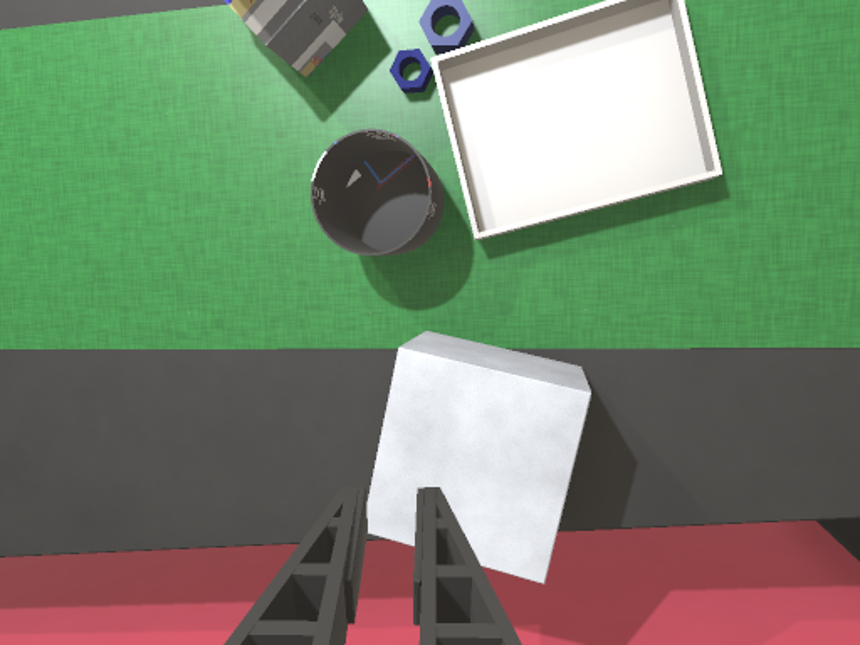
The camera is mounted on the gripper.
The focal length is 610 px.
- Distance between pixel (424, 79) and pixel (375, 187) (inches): 3
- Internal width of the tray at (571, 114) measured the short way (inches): 5
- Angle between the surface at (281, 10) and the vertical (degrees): 89
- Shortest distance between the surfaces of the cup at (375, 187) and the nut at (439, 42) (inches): 3
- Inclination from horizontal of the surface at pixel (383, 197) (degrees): 0
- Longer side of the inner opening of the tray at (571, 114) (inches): 6
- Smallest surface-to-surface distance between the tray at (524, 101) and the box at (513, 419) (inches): 3
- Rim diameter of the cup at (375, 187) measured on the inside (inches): 3
